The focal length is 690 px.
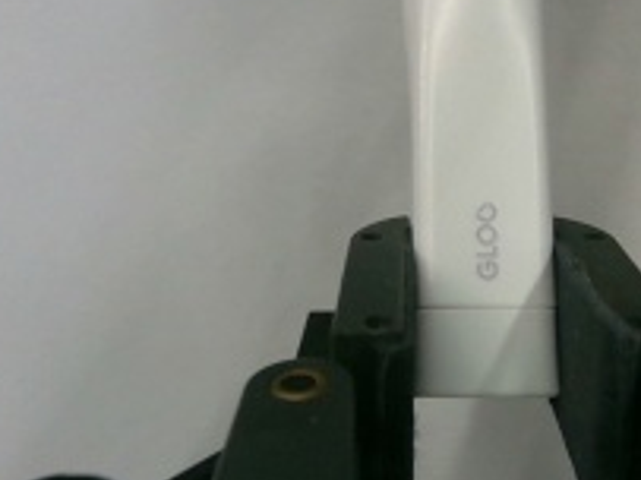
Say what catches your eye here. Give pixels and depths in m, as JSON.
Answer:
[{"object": "white glue tube", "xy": [478, 115], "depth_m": 0.082}]

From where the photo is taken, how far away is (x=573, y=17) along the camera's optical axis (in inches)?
7.53

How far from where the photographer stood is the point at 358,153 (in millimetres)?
183

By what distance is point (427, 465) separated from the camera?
138mm

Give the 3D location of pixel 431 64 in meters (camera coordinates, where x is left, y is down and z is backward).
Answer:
(-0.014, -0.022, -0.085)

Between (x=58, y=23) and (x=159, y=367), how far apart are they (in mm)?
133

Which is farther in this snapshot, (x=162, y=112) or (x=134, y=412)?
(x=162, y=112)

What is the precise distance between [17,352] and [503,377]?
135mm

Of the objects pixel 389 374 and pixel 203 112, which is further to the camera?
pixel 203 112

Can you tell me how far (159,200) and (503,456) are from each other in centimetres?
11.0

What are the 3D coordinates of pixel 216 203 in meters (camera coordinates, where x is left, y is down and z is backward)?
(0.026, -0.010, -0.185)

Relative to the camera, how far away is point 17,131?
21.5 centimetres

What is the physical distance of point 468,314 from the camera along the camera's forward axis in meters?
0.079

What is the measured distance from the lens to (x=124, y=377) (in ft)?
0.541

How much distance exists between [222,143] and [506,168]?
12.6 centimetres

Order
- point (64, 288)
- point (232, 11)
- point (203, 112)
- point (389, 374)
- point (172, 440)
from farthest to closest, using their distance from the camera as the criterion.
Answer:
point (232, 11), point (203, 112), point (64, 288), point (172, 440), point (389, 374)

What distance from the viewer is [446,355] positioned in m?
0.079

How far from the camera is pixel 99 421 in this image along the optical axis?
16.1cm
